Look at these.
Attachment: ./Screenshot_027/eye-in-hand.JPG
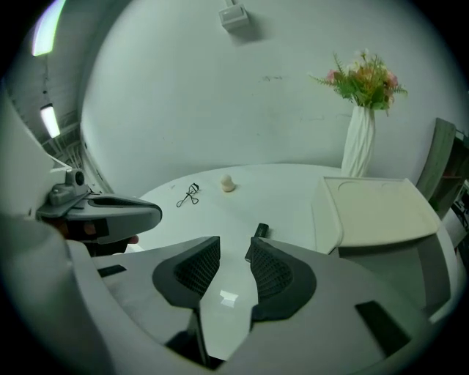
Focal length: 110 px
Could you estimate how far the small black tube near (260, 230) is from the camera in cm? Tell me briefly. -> Somewhere near 19.7 centimetres.
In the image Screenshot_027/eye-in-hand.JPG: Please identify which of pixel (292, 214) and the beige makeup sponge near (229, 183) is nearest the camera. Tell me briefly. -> Pixel (292, 214).
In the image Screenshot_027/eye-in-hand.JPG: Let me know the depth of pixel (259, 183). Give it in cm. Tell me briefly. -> Depth: 34.1 centimetres.
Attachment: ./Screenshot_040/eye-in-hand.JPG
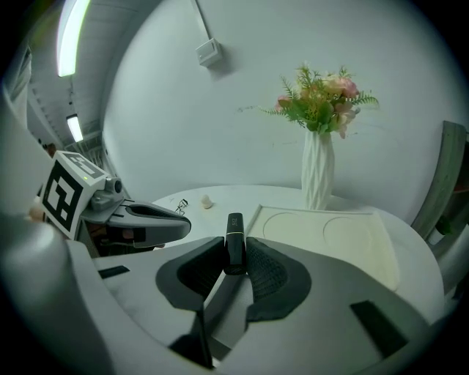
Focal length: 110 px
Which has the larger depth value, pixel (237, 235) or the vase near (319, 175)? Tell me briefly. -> The vase near (319, 175) is more distant.
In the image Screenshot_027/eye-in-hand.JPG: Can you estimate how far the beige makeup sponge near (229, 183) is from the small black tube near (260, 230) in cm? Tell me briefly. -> Roughly 17.6 centimetres in a straight line.
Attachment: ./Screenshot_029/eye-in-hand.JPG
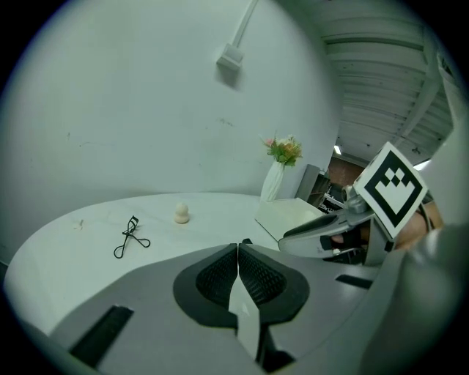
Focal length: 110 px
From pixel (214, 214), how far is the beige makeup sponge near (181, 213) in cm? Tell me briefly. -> Just about 11.4 centimetres.
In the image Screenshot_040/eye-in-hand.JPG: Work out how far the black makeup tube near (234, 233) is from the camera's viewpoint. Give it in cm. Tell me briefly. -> I'd say 11.7 centimetres.
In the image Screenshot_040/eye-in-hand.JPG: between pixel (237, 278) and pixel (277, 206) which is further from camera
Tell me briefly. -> Farther: pixel (277, 206)
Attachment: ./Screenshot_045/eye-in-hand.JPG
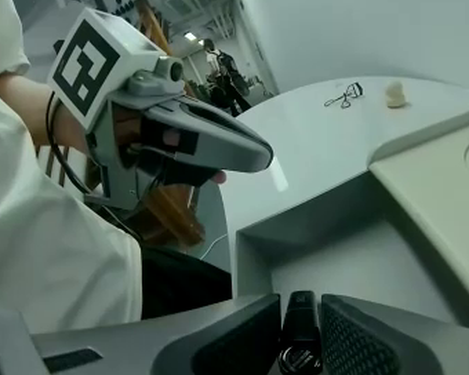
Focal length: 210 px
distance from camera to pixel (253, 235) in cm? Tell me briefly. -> Estimated at 18.1 centimetres.
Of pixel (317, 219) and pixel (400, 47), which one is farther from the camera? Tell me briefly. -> Pixel (400, 47) is deeper.
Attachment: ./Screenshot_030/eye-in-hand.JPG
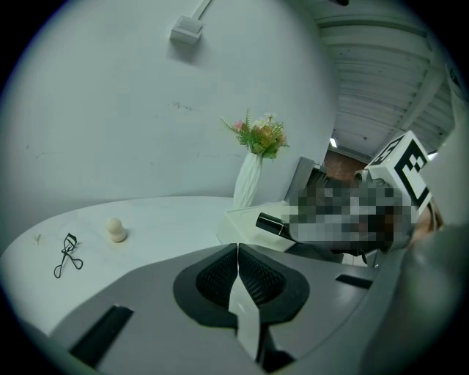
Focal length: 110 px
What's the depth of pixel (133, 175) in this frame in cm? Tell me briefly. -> Roughly 27.2 centimetres from the viewpoint.
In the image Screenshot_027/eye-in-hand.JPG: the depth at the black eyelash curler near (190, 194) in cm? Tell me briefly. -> It's about 37.7 centimetres away.
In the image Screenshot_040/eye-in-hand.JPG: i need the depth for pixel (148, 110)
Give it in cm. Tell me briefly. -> I'd say 54.8 centimetres.
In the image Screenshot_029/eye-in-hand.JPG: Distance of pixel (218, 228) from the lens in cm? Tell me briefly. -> The depth is 30.2 centimetres.
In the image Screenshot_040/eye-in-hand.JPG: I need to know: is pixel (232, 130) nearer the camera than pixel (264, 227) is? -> No
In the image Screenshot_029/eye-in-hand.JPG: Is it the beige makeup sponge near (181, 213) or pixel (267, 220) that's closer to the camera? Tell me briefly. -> Closer: the beige makeup sponge near (181, 213)
